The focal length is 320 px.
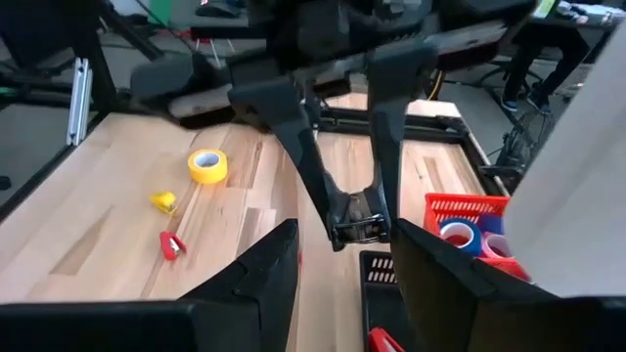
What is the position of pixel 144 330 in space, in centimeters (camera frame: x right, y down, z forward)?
(-2.0, 1.8, 3.6)

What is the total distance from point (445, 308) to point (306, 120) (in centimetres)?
10.2

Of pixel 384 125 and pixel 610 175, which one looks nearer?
pixel 384 125

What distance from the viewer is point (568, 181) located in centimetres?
20.3

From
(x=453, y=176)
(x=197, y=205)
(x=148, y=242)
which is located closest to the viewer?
(x=148, y=242)

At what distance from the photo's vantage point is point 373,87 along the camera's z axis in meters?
0.141

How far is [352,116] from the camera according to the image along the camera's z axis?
69.3 centimetres

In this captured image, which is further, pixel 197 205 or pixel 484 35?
pixel 197 205

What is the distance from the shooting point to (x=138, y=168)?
0.525 meters

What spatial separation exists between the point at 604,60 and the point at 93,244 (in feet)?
1.781

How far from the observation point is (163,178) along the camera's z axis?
1.685 ft

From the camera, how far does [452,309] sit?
0.067 metres

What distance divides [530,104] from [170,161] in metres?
2.982

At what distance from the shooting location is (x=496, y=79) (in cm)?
296.9

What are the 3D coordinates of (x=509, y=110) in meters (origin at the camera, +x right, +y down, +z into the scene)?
(1.525, -0.521, 2.521)

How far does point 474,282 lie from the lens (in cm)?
6.4

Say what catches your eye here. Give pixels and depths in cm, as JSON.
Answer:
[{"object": "red basket", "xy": [469, 203], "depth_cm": 47.3}]

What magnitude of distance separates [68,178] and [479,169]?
0.696 metres
